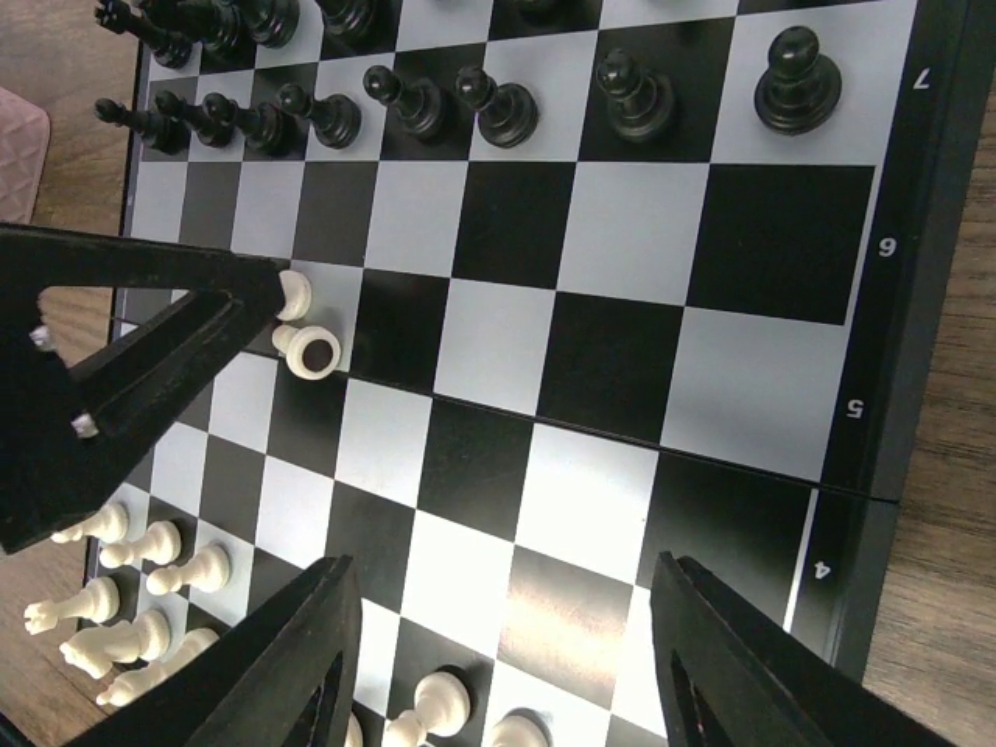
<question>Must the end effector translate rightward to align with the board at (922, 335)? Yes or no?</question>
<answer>yes</answer>
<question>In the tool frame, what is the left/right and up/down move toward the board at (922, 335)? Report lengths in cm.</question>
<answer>Go 7.9 cm right and 3.0 cm up.</answer>
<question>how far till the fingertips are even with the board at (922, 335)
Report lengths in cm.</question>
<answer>The board at (922, 335): 3.6 cm.</answer>
